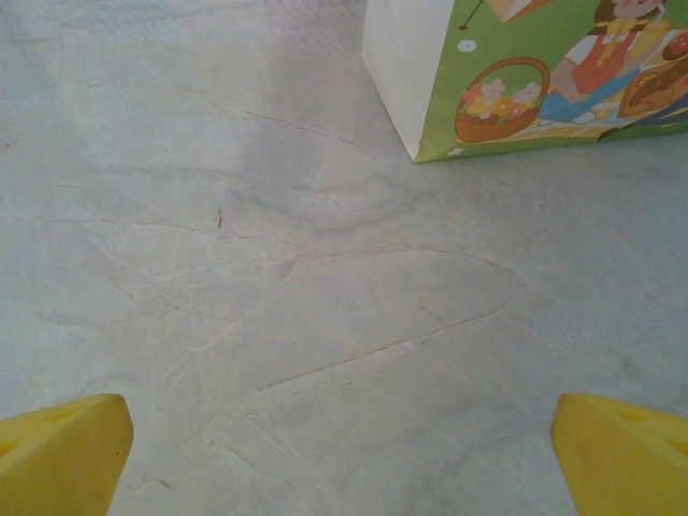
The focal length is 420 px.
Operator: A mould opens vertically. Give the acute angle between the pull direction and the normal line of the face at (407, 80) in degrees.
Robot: 88
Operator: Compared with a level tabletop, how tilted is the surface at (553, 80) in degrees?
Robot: 87
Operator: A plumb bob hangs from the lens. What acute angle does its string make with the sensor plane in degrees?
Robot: 54
